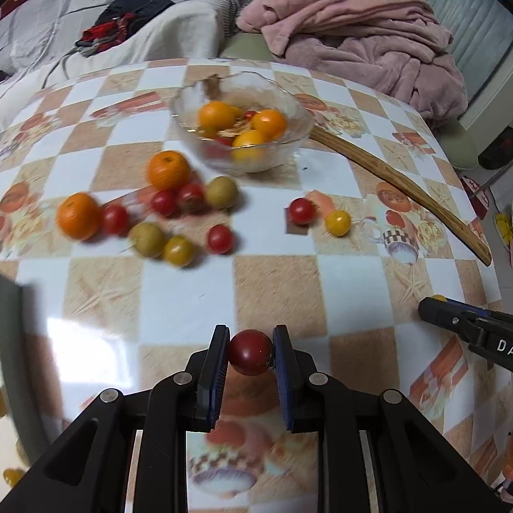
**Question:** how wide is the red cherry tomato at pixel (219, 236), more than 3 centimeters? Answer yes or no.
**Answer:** No

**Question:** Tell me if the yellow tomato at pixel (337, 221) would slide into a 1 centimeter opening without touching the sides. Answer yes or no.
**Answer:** No

